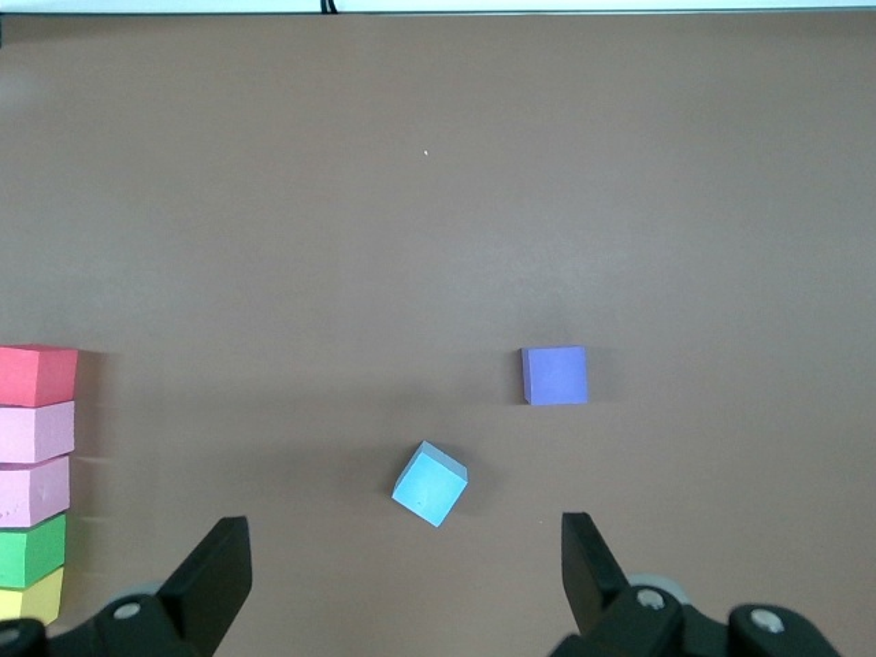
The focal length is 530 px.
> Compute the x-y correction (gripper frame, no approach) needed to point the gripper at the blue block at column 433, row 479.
right by 0.6 cm and down by 14.4 cm
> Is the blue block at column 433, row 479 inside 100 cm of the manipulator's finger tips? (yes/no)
yes
